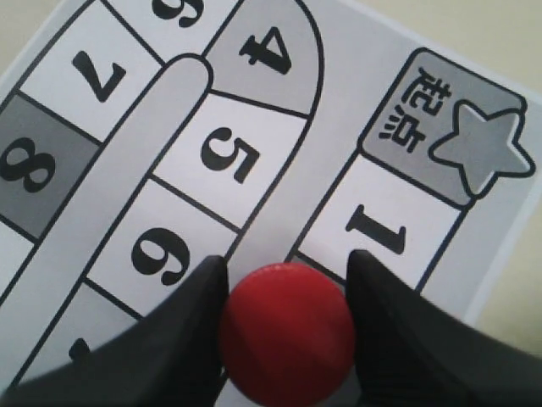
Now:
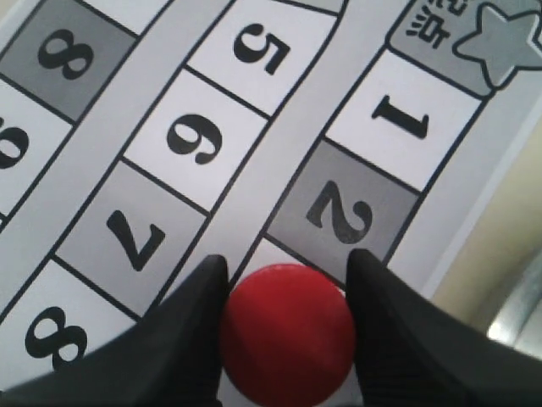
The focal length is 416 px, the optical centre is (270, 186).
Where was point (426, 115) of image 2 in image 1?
[403, 227]
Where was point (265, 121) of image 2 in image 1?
[234, 234]
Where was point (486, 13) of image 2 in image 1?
[463, 113]
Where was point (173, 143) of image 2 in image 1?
[138, 262]
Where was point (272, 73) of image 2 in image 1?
[241, 181]
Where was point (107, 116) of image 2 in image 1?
[69, 232]
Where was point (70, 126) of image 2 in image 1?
[32, 245]
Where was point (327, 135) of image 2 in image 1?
[300, 249]
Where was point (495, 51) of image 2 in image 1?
[474, 154]
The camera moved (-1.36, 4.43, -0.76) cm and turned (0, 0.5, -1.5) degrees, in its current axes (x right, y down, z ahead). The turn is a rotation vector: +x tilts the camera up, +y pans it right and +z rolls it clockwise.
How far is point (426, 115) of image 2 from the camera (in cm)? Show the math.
Match in image 1: (403, 227)
Lens distortion: small
With the camera's turn undone = (403, 227) rotated by (0, -0.5, 1.5) degrees = (398, 230)
Parallax in y = 230 - 115 = 115 px
Pixels from centre = 230 - 186 = 44 px
Depth = (focal length * move down - pixels from centre * move ahead) / parallax = (416 * 4.43 - 44 * (-0.76)) / 115 = (1842.88 - (-33.44)) / 115 = 1876.32 / 115 = 16.3 cm
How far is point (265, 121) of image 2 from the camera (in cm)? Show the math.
Match in image 1: (234, 234)
Lens distortion: small
With the camera's turn undone = (234, 234) rotated by (0, -0.5, 1.5) degrees = (229, 233)
Parallax in y = 233 - 121 = 112 px
Pixels from centre = 233 - 186 = 47 px
Depth = (focal length * move down - pixels from centre * move ahead) / parallax = (416 * 4.43 - 47 * (-0.76)) / 112 = (1842.88 - (-35.72)) / 112 = 1878.6 / 112 = 16.8 cm
